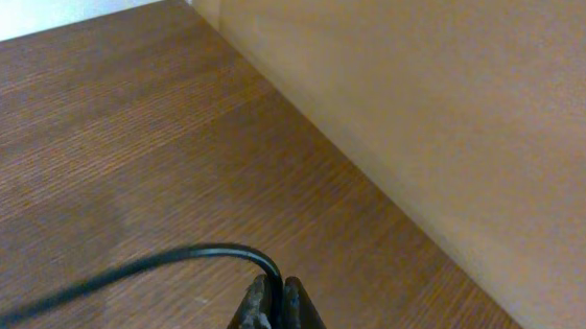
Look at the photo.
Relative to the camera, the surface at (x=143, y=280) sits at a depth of nineteen centimetres.
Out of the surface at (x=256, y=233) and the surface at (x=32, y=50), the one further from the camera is the surface at (x=32, y=50).
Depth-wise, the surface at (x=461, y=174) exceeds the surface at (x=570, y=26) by seven centimetres.
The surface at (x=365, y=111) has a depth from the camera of twenty-six centimetres.
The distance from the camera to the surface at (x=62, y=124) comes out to twenty-three centimetres.
